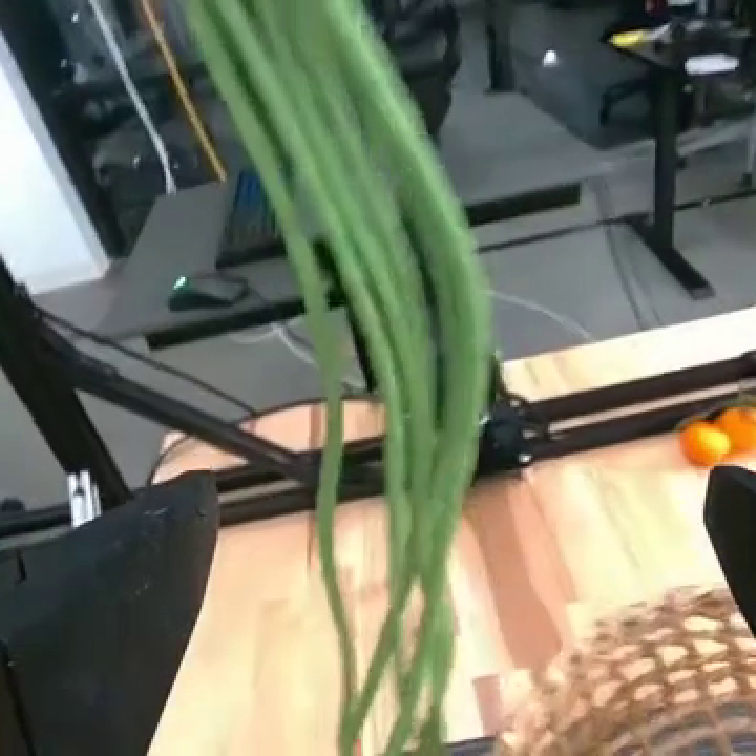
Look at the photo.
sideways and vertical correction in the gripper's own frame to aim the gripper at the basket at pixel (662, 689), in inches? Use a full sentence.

Aligning the claw with the basket at pixel (662, 689) in gripper coordinates takes 5 in right and 10 in down.

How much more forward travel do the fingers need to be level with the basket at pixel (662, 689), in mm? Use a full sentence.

Along the tool axis, the basket at pixel (662, 689) sits beyond the tool tip by 204 mm.

